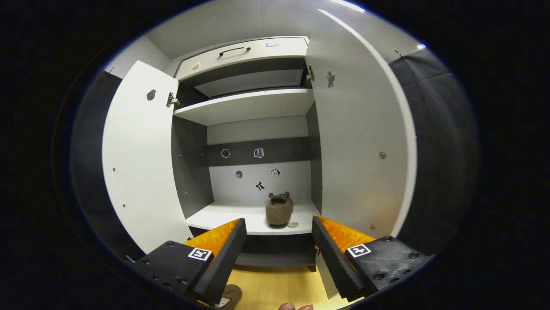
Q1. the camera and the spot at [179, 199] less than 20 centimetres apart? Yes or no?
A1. no

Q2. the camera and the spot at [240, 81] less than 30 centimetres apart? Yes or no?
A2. no

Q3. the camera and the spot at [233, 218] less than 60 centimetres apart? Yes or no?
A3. yes

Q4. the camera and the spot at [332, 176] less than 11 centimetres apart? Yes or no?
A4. no

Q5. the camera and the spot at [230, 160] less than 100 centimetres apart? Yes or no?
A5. yes

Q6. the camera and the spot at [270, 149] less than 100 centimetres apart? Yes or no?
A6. yes

